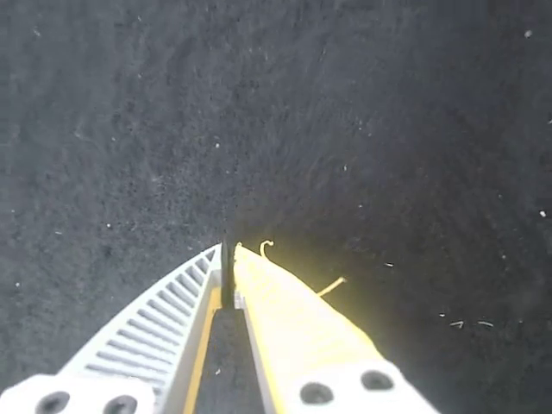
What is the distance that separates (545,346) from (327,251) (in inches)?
3.14

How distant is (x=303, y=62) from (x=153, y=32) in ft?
0.150

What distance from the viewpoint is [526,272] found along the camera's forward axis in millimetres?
127

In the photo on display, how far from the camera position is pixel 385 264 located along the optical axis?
0.414 ft

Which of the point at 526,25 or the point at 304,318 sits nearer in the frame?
the point at 304,318

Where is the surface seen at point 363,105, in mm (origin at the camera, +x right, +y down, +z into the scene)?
(30, -29, 120)

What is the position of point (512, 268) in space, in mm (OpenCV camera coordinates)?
(79, 22, 126)

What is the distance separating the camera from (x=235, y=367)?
0.131 metres

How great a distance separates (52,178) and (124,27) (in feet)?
0.172

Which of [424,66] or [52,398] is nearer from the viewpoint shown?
[52,398]

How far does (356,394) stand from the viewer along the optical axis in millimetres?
69

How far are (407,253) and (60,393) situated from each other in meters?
0.100

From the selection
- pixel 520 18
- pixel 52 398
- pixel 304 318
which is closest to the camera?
pixel 52 398

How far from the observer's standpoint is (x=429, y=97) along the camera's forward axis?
0.120 metres

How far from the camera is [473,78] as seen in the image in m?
0.120

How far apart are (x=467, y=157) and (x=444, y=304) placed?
0.157ft

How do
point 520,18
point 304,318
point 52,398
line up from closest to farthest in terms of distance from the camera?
1. point 52,398
2. point 304,318
3. point 520,18

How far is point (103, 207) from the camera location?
0.412 feet

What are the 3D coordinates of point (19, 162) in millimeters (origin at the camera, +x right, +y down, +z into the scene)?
(-78, -12, 125)

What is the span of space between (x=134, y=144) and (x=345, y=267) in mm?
77

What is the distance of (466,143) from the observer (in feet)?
0.399

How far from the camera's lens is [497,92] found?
12.1cm
